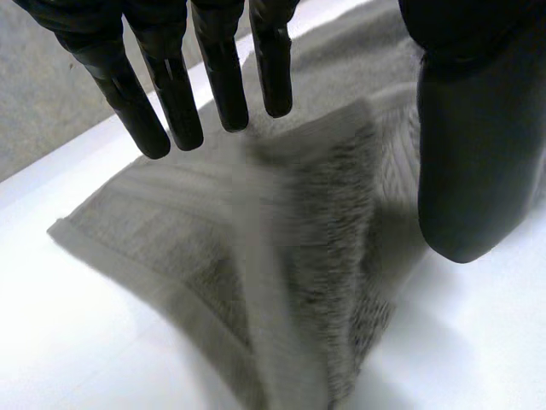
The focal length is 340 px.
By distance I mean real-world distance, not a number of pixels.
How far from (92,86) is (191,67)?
0.621 feet

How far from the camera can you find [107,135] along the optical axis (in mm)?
539

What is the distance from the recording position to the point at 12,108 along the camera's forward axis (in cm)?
54.7

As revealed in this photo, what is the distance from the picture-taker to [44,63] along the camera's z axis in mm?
548

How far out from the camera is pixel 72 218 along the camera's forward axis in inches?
13.91

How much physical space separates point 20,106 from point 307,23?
20.65 inches

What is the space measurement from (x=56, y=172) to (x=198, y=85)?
0.258 metres

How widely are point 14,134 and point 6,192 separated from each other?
0.371ft

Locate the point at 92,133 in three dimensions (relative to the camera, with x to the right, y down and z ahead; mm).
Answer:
(-319, -130, 585)

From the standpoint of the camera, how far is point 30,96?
554 mm

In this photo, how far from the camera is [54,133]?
591 millimetres

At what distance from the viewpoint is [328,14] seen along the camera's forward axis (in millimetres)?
626

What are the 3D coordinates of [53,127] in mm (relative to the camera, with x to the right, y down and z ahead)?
(-390, -142, 587)

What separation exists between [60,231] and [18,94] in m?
0.356

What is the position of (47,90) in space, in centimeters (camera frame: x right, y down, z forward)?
(-38.4, -20.0, 56.3)

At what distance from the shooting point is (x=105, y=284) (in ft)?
0.826

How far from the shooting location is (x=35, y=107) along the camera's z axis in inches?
22.15
